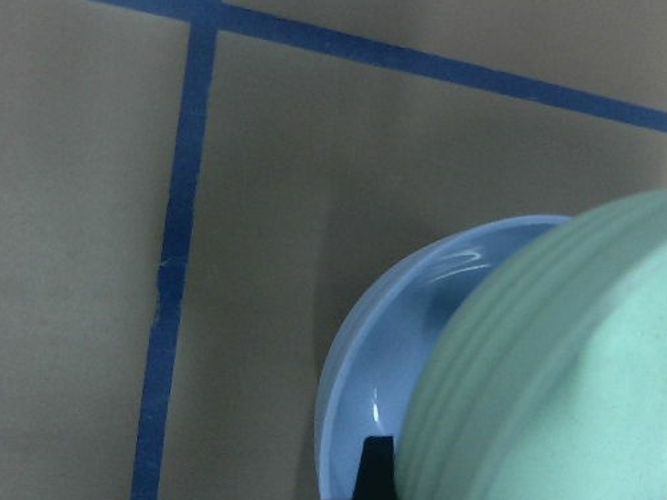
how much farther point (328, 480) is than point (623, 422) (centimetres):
3
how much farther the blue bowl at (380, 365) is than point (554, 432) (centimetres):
7
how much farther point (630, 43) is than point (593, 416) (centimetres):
12
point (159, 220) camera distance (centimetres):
23
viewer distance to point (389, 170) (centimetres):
26
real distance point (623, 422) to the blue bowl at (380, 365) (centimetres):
9
